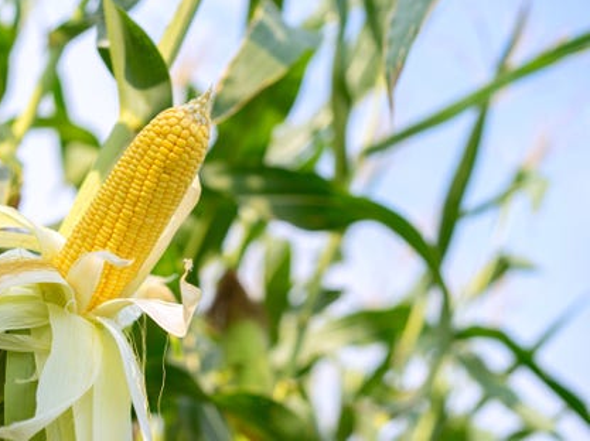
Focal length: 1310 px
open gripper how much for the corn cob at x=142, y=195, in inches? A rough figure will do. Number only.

2

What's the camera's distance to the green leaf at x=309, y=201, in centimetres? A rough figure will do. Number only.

128

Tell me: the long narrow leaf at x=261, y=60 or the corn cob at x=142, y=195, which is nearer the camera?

corn cob

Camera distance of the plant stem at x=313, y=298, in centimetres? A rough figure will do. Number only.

147

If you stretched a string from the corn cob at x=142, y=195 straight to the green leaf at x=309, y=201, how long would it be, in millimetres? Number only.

420

